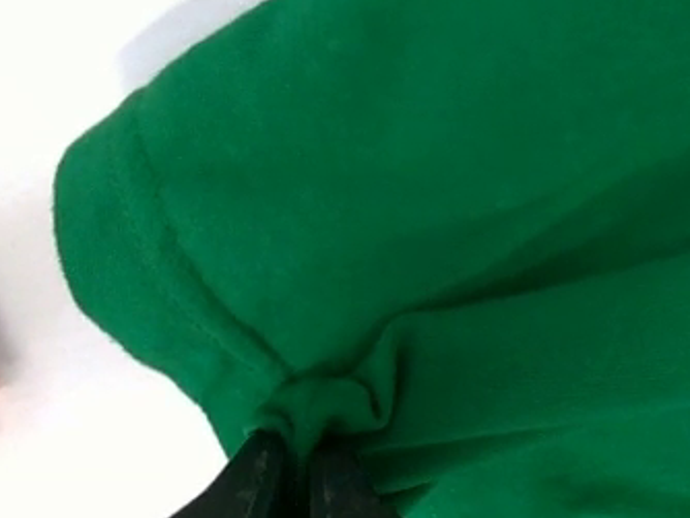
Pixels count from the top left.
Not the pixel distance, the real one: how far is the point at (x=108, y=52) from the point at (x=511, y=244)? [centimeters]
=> 8.0 cm
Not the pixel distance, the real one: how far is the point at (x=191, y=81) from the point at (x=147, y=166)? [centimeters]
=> 1.6 cm
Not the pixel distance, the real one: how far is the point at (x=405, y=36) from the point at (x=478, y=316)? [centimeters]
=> 4.6 cm
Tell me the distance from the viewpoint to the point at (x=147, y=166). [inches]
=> 5.5 in
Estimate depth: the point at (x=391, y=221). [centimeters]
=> 13.2 cm
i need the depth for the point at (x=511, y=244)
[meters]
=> 0.131 m
